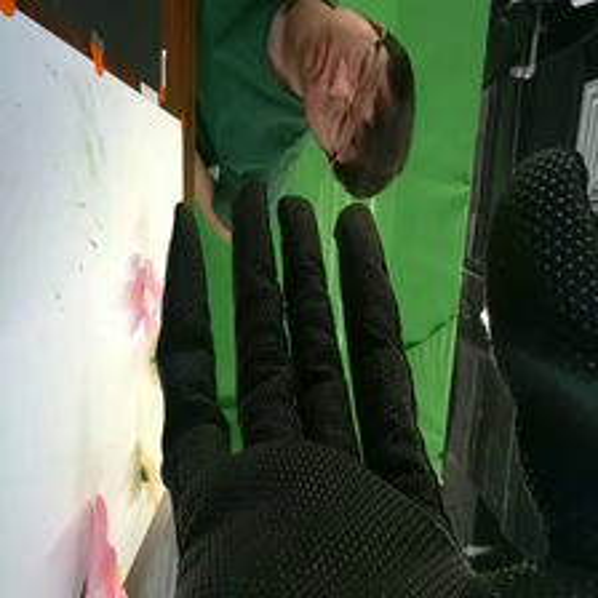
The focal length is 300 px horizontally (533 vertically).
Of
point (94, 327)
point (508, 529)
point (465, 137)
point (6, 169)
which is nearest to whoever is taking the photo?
point (6, 169)

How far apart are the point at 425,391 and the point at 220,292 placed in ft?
3.228

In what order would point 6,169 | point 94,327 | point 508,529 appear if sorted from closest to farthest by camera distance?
point 6,169 < point 94,327 < point 508,529

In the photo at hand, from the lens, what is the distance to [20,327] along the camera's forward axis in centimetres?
18.3

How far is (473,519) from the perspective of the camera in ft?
8.059

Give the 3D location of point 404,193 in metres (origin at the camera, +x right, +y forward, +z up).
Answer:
(0.448, 1.315, 0.254)

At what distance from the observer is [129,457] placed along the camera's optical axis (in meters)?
0.319

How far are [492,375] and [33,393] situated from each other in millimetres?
2595

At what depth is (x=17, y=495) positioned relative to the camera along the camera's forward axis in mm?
187

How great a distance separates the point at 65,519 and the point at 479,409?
2651 mm

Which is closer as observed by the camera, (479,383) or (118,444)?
(118,444)

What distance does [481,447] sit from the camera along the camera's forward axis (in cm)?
231.5

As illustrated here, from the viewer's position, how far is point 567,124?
1.826 meters

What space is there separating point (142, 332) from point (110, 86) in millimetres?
148

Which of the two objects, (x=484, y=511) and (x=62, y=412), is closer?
(x=62, y=412)

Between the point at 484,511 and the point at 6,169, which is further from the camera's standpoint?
the point at 484,511

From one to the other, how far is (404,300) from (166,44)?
1.189m

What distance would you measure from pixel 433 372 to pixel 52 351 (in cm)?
146.8

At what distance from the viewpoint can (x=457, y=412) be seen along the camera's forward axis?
255.0 centimetres

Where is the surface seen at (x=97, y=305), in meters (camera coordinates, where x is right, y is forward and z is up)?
(-0.175, 0.256, -0.004)

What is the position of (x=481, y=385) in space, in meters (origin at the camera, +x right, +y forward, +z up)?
(1.390, 2.315, -0.386)

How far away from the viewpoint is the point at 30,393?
7.58 inches

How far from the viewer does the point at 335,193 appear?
4.174ft
